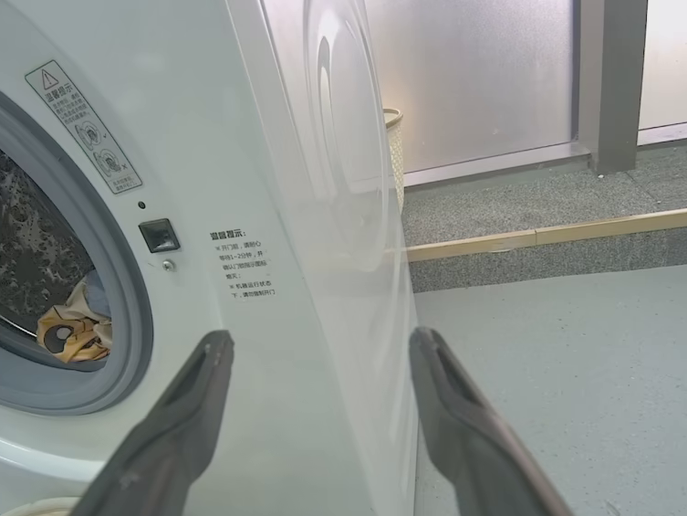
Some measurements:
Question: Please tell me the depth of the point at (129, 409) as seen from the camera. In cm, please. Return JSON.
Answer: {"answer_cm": 40.9}

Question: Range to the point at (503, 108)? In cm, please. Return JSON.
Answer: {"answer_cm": 113.6}

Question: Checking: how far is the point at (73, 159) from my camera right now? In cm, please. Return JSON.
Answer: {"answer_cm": 28.5}

